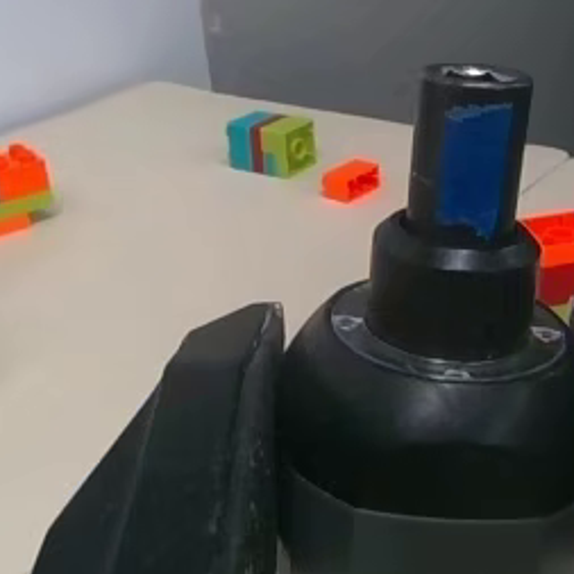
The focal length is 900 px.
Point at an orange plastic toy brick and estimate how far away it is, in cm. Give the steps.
Location: (350, 178)
Edge pixels: (323, 194), (378, 167)
Size in the image = sqrt((378 - 323)^2 + (194 - 167)^2) = 61 px
Actual size: about 3.8 cm
Distance = focal length * actual size / size in the image = 900 * 3.8 / 61 = 56.1 cm
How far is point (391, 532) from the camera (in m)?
0.081
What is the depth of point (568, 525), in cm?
8.6
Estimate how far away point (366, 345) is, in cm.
8.7
